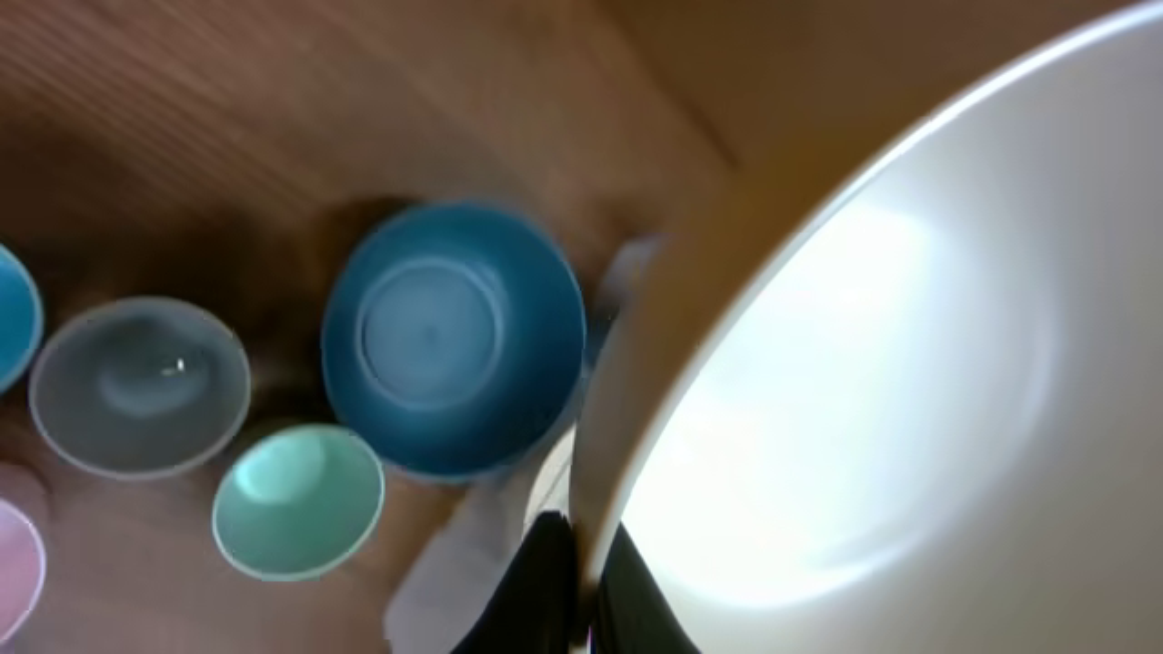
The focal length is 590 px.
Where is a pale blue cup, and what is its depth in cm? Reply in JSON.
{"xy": [455, 320], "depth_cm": 41.4}
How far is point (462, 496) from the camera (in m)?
0.43
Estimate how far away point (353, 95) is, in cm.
36.7
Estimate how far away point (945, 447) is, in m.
0.17
